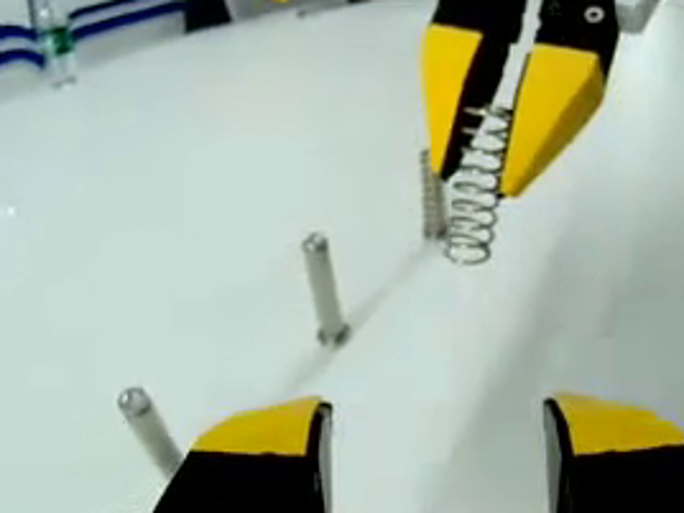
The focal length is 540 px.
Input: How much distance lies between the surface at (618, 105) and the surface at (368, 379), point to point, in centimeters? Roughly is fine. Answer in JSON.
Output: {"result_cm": 43}
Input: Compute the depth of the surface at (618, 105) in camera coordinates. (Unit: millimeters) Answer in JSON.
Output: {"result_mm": 499}
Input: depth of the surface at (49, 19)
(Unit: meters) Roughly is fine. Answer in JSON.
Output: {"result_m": 0.82}
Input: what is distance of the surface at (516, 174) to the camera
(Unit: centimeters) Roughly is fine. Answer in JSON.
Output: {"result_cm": 15}
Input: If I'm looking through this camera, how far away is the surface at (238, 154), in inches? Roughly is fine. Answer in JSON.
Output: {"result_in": 20}
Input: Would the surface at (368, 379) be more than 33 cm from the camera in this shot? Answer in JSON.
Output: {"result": false}
